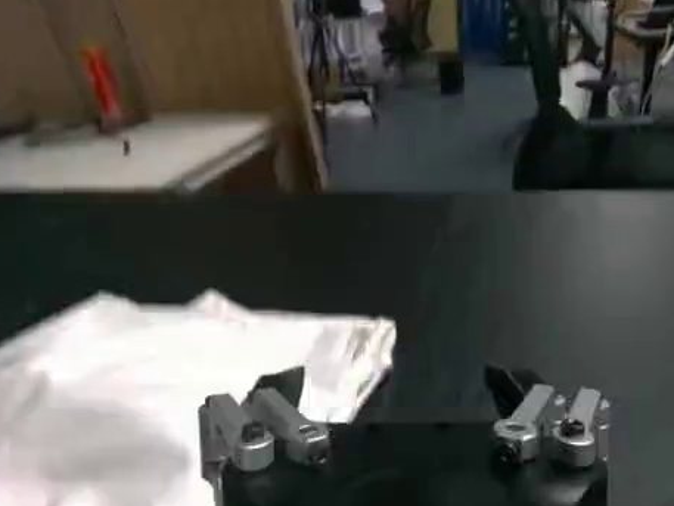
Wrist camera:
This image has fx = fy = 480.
Query: How far does the point at (580, 171) lie from the point of view of this shot?
A) 142 cm B) 65 cm C) 311 cm
Result: A
Query: How far is the point at (667, 148) beyond the point at (357, 227) as seen from the camera?
A) 95 cm B) 61 cm
Result: A
Query: how far away is the point at (419, 136) from the camera in this shot
A) 389 cm B) 187 cm C) 1691 cm D) 811 cm
Result: A
Query: Determine the distance from the point at (667, 148) to the point at (580, 171).
A) 37 cm B) 19 cm
Result: A
Query: What's the range from the camera to the point at (447, 281)?
A) 26 cm B) 71 cm C) 118 cm D) 43 cm
Result: D
Query: the point at (115, 270) further than 30 cm from cam
A) Yes B) No
Result: A
Query: Depth reading at the point at (239, 11)?
A) 29 cm B) 142 cm C) 13 cm D) 65 cm
Result: B
